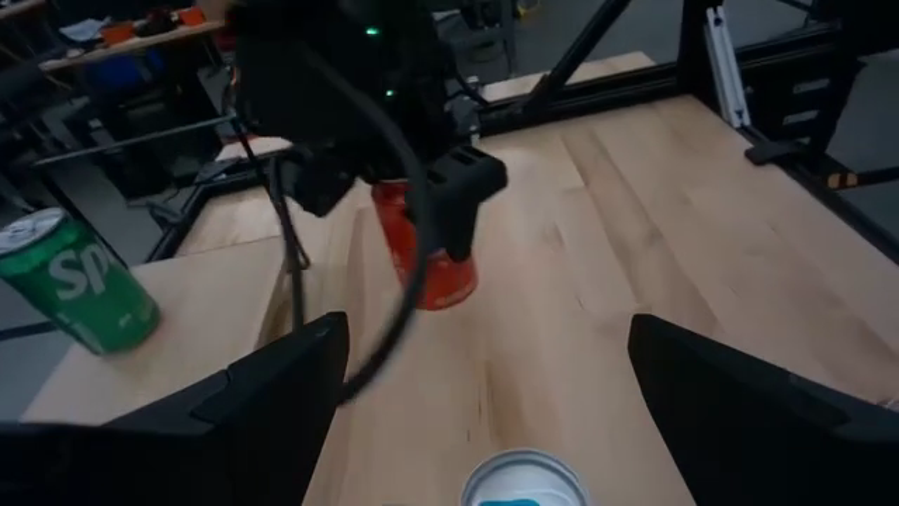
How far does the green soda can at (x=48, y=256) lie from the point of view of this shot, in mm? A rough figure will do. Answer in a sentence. The depth of the green soda can at (x=48, y=256) is 333 mm.
